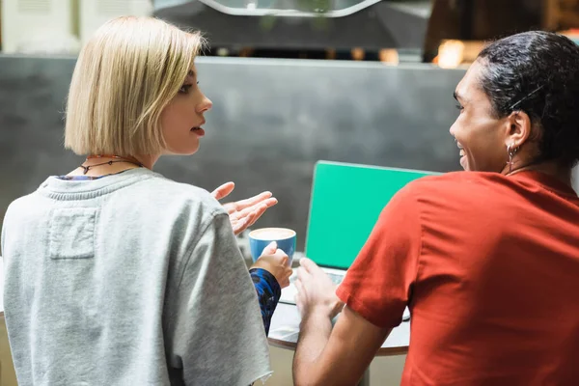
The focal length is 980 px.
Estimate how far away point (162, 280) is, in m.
1.33
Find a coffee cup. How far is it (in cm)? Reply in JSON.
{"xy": [270, 236], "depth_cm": 180.4}
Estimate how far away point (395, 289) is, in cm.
138.9
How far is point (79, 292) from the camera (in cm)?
136.2
